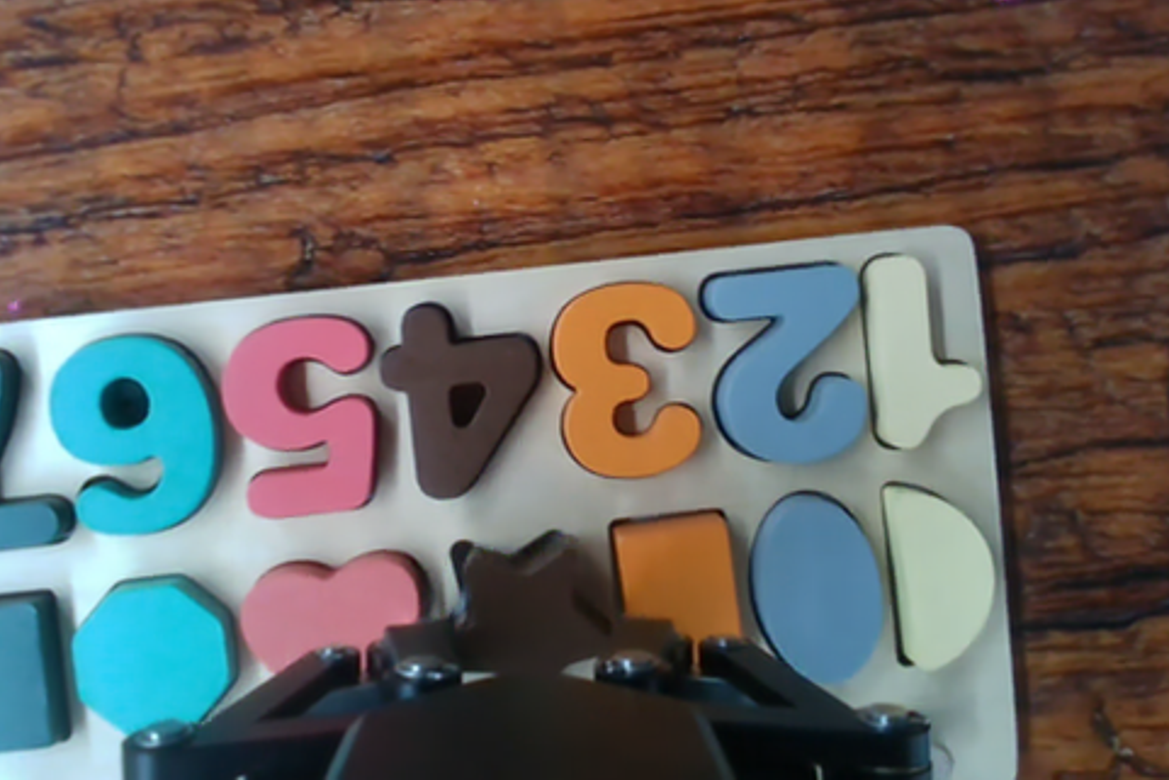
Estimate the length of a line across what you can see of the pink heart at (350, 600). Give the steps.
Real size ~ 4.1 cm
Edges: (241, 627), (420, 584)
Size in pixels = sqrt((420 - 241)**2 + (627 - 584)**2) = 184 px
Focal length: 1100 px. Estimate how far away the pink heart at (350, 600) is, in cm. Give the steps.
Depth = focal length * real size / size in pixels = 1100 * 4.1 / 184 = 24.5 cm
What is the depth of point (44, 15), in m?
0.258
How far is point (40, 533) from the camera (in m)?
0.242
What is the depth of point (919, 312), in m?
0.257
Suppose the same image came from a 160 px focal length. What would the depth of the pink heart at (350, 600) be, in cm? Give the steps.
Depth = focal length * real size / size in pixels = 160 * 4.1 / 184 = 3.6 cm
